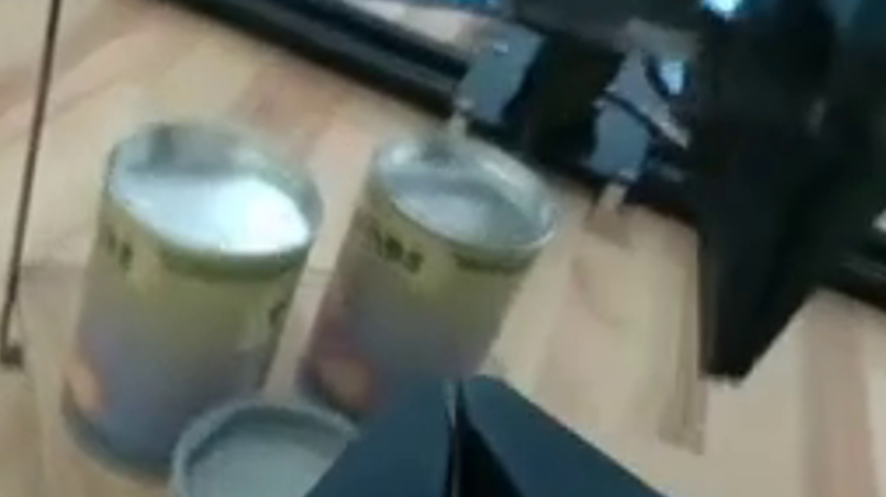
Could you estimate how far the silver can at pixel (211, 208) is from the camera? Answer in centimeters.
33.9 cm
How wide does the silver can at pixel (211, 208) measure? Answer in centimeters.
6.3 cm
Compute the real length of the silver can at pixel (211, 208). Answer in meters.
0.114 m
